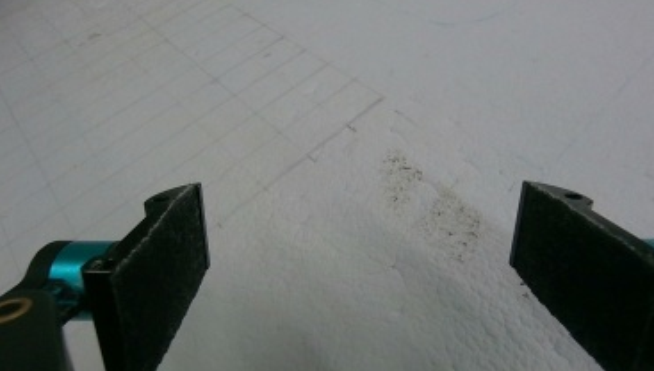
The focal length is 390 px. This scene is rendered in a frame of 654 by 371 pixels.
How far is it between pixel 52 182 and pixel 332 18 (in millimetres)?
171

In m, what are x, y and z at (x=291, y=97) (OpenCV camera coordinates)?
(-0.018, -0.044, 0.192)

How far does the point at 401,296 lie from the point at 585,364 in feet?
0.177

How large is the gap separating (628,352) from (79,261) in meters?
0.097

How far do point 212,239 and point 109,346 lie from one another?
8.7cm

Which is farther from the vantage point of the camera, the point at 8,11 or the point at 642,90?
the point at 8,11

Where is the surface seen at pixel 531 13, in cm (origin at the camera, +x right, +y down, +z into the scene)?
(10.9, -9.2, 20.8)

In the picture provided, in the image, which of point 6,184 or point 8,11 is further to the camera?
point 8,11

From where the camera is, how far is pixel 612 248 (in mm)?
68

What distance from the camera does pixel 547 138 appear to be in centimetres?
15.9

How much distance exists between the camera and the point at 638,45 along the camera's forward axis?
0.184m

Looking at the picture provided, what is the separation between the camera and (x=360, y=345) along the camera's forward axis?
0.121 meters

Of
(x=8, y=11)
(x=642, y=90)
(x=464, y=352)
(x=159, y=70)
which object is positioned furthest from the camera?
(x=8, y=11)

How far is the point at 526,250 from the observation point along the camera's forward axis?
90 mm

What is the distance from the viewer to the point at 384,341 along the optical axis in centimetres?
12.1

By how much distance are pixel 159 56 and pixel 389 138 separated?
150 mm

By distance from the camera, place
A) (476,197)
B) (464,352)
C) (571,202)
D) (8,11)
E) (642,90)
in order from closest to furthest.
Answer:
(571,202), (464,352), (476,197), (642,90), (8,11)

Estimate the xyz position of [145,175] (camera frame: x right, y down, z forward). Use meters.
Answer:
(-0.082, -0.004, 0.173)

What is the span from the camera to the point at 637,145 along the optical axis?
0.153m

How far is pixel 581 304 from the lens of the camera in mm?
75

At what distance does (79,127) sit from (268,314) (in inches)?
5.86

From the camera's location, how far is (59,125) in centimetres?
20.1

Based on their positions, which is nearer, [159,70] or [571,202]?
[571,202]
